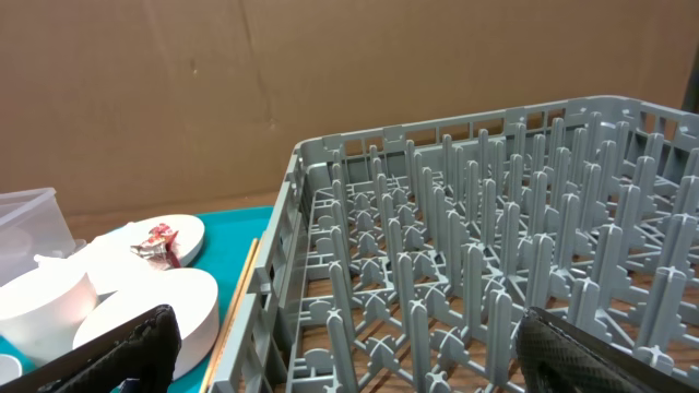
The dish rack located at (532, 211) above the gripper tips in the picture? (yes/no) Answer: Yes
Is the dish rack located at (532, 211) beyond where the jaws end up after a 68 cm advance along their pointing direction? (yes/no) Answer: No
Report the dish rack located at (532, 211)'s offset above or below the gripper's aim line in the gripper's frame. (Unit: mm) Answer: down: 107
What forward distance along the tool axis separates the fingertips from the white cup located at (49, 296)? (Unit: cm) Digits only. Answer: 17.0
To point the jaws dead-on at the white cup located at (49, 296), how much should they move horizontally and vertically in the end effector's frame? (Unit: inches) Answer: left: 10.3, then down: 5.4
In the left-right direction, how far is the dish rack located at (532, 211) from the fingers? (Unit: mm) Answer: right: 203
